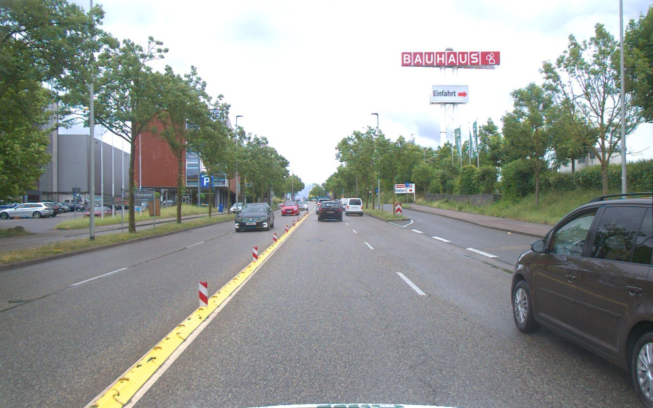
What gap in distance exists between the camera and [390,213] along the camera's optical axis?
148 ft

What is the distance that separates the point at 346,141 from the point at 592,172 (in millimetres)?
34761

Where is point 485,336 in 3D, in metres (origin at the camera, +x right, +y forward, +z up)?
(1.80, 6.43, -1.52)

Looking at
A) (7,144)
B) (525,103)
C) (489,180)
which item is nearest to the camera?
(7,144)

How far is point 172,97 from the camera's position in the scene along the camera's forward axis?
28.8 m

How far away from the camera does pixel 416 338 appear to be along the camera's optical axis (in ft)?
20.6

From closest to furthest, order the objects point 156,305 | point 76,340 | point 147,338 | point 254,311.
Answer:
point 76,340
point 147,338
point 254,311
point 156,305

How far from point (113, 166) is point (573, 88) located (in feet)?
118

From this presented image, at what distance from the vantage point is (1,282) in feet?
38.7

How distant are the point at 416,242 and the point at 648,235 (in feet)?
52.9

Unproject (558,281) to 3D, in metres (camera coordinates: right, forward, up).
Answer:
(2.41, 5.84, -0.82)

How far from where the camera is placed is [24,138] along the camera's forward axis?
29.4 m

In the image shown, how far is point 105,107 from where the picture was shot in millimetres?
24970

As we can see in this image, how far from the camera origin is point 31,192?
33.7m

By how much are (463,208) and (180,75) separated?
104 feet

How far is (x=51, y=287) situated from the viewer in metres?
11.1

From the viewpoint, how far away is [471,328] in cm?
683

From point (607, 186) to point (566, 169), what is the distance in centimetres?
1640

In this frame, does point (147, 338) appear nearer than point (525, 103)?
Yes

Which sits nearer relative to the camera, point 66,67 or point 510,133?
point 66,67

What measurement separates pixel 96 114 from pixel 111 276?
51.5 feet

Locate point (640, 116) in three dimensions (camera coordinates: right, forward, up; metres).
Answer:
(13.16, 23.41, 3.41)

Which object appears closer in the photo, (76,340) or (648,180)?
(76,340)
